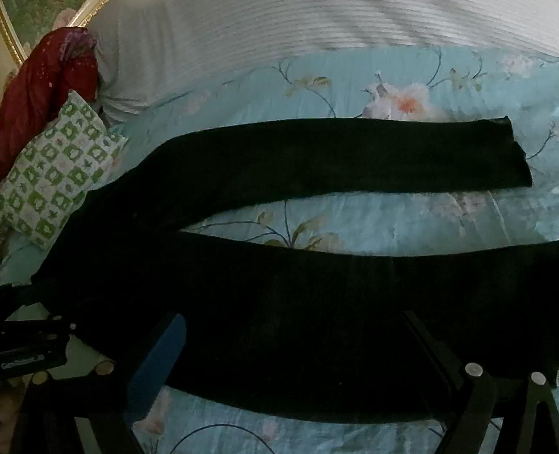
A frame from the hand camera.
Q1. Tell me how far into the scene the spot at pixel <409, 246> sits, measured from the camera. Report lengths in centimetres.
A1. About 17.4cm.

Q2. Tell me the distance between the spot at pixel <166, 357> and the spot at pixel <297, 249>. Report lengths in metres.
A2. About 0.134m.

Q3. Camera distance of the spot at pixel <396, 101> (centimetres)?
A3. About 27.1cm.

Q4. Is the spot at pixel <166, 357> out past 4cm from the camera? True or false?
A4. True.

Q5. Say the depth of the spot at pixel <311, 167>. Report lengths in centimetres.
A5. About 25.1cm.

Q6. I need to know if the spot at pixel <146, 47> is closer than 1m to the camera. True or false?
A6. True.

